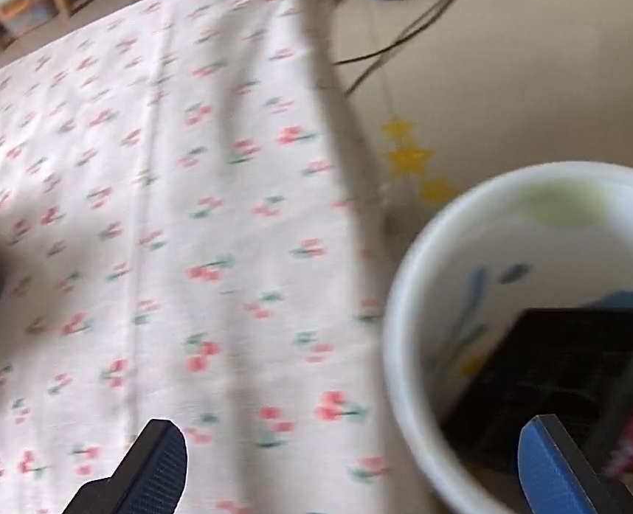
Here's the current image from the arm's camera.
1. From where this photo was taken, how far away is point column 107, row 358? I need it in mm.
Maybe 223mm.
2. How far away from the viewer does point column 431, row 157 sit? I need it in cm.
Point column 431, row 157 sits about 55.6cm away.
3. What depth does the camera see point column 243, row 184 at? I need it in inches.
9.8in from the camera.
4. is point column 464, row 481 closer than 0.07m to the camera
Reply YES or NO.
NO.
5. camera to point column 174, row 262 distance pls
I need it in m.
It's 0.239m away.
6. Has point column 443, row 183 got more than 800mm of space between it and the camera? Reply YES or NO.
NO.
